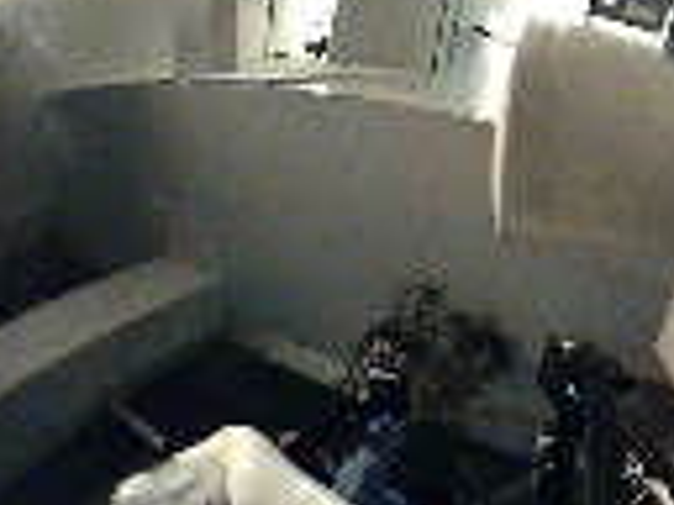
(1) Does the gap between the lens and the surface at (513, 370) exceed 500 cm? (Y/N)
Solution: N
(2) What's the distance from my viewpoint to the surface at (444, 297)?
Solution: Roughly 212 cm.
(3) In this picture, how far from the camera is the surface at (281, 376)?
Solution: Somewhere near 302 cm.
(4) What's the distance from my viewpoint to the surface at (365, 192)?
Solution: Maybe 220 cm.
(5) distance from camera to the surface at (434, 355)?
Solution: Somewhere near 227 cm.
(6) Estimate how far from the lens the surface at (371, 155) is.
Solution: Roughly 211 cm.
